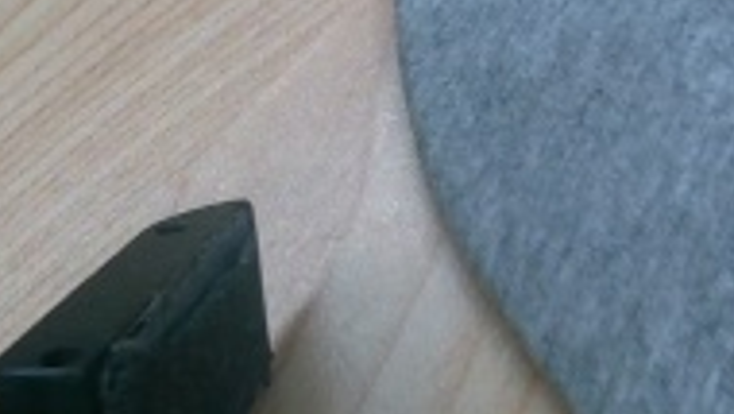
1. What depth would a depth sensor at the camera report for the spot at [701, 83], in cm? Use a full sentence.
Judging by eye, the spot at [701, 83] is 11.6cm from the camera.
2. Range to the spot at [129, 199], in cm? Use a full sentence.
The distance from the camera to the spot at [129, 199] is 12.0cm.
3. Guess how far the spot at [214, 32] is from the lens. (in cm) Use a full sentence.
The distance between the lens and the spot at [214, 32] is 13.1cm.
